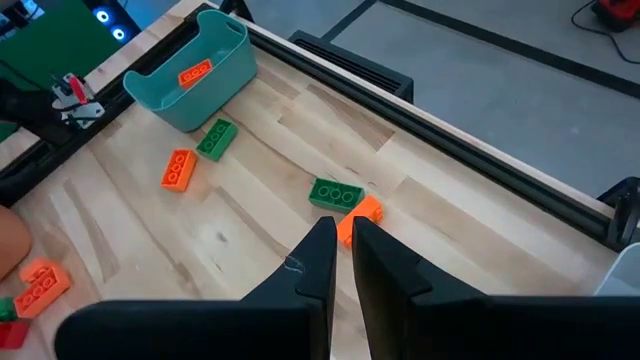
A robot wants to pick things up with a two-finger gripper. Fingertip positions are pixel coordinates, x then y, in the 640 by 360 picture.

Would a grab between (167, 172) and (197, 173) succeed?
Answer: Yes

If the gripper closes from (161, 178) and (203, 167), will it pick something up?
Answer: Yes

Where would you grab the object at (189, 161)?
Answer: [[160, 175], [203, 174]]

